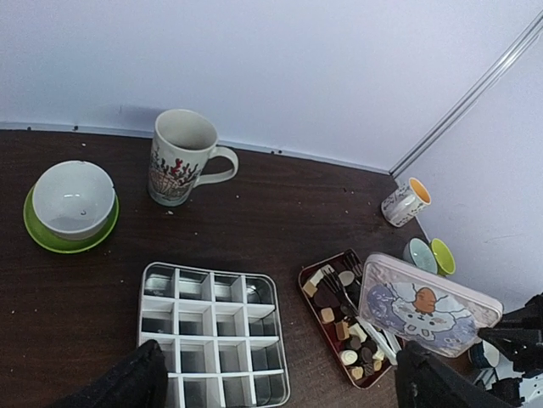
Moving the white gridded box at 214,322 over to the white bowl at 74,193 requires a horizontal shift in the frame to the left.
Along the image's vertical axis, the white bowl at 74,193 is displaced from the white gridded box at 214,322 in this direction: up.
